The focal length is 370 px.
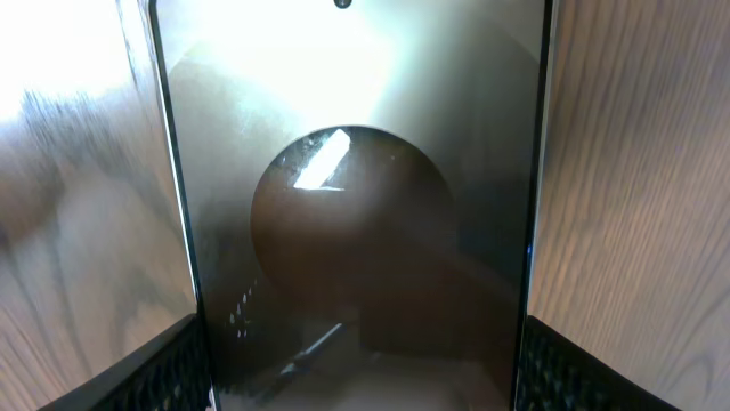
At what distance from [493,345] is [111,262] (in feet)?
0.634

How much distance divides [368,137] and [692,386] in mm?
535

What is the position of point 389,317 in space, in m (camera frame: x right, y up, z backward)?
(0.005, -0.029, -0.095)

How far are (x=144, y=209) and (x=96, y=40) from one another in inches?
3.05

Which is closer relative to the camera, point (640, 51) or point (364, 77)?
point (364, 77)

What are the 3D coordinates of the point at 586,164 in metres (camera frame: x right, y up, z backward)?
(0.141, 0.027, -0.238)

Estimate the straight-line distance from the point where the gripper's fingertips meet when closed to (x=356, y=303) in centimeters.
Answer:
1.0

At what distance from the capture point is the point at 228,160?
85mm

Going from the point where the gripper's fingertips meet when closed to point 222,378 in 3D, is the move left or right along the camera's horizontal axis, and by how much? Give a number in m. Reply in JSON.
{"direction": "left", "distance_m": 0.037}

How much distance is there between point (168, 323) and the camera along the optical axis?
8.55 inches

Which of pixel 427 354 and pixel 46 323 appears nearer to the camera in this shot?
pixel 427 354

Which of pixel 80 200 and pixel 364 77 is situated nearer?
pixel 364 77

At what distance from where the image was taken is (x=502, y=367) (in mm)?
97

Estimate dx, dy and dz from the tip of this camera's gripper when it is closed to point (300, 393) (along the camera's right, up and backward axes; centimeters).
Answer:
(-1.7, -1.7, -0.4)

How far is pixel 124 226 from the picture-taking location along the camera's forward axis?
0.610 ft

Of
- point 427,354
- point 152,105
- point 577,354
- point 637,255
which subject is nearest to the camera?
point 577,354

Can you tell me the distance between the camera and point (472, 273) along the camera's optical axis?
0.300 feet

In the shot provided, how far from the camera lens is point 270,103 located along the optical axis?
0.273ft

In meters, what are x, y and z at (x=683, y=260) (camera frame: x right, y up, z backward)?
(0.263, -0.046, -0.306)

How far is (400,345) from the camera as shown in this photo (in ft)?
0.316

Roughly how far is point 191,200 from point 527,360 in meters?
0.090

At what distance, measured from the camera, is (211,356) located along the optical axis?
0.096 metres

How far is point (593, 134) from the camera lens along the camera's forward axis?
229 millimetres

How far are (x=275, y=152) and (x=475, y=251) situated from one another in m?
0.053

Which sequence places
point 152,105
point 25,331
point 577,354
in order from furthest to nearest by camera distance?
point 25,331, point 152,105, point 577,354

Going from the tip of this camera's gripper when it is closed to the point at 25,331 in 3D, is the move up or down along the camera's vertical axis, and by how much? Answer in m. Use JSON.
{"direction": "down", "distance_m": 0.034}
